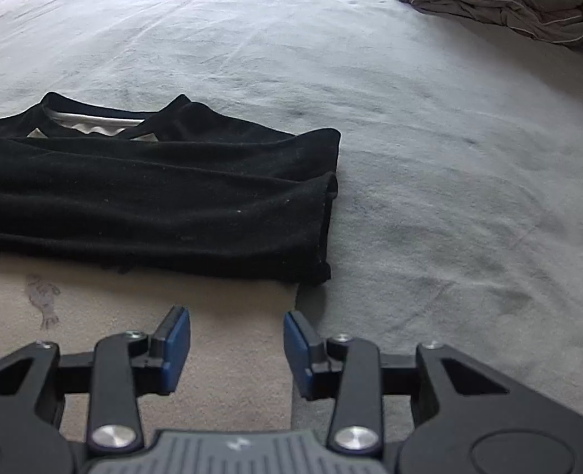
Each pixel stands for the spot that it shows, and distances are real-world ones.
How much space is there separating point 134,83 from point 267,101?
16.2 cm

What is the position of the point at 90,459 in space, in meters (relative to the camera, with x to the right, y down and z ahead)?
(-0.030, 0.035, 0.052)

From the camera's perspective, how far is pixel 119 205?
0.867 feet

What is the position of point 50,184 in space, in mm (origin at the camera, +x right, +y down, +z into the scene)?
(-183, -39, 277)

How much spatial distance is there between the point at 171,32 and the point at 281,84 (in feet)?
0.854

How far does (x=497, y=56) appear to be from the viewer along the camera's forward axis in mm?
557

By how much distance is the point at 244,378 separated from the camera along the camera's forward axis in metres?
0.189

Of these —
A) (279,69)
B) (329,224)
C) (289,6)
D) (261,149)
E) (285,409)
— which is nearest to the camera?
(285,409)

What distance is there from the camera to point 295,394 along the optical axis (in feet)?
0.627

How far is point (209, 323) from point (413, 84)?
374 mm

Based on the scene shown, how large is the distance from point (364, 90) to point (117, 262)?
1.043 ft

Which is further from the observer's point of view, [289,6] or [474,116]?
[289,6]

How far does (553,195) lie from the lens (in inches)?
12.47

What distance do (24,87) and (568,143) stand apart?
0.668 m

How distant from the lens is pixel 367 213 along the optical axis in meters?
0.290

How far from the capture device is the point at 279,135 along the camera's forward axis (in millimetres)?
346

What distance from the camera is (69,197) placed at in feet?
0.878

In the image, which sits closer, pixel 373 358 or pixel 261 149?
pixel 373 358

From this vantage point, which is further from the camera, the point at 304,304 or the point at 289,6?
the point at 289,6

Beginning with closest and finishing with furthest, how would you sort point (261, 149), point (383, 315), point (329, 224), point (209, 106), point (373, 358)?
point (373, 358) < point (383, 315) < point (329, 224) < point (261, 149) < point (209, 106)

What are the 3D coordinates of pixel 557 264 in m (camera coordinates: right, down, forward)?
(0.201, 0.022, 0.262)

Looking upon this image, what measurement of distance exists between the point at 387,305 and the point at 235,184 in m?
0.132

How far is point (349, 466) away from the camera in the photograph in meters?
0.053
